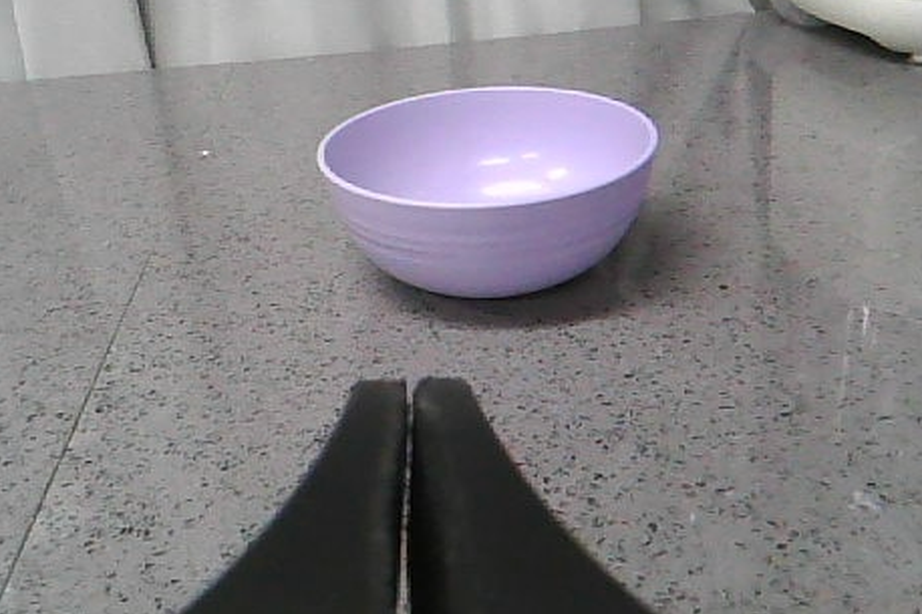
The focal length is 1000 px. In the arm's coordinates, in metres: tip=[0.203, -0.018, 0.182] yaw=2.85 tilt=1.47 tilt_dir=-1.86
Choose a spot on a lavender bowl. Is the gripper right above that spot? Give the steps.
Lavender bowl: pixel (441, 164)
Going straight down, the gripper lands: below the picture
Gap right in the picture ≈ 0.014 m
Gap up in the picture ≈ 0.314 m
Picture right, in the arm's axes = (cos(yaw), sin(yaw)) = (cos(2.85), sin(2.85)) = (-0.958, 0.287)
Picture up, in the arm's axes = (-sin(yaw), cos(yaw)) = (-0.287, -0.958)
Move = gap right × picture right + gap up × picture up = 0.014 × (-0.958, 0.287) + 0.314 × (-0.287, -0.958) = (-0.104, -0.297) m
New position = tip + move = (0.203, -0.018) + (-0.104, -0.297) = (0.099, -0.315) m
Distance to move = √((-0.104)² + (-0.297)²) = 0.315 m
Lined up (within 0.02 m)? 0.315 ≥ 0.02, so no
